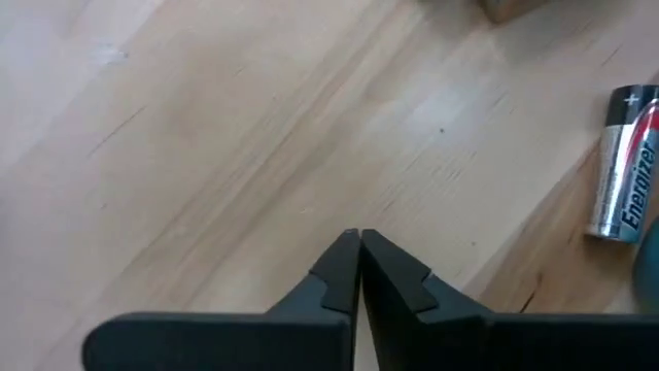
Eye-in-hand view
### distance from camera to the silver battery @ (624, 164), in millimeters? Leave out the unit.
104

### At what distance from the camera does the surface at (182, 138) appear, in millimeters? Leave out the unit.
103

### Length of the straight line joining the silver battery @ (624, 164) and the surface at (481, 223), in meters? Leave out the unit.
0.047

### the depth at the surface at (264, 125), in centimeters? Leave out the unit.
10.4

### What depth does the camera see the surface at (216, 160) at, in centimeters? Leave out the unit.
10.4

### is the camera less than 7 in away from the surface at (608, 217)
yep

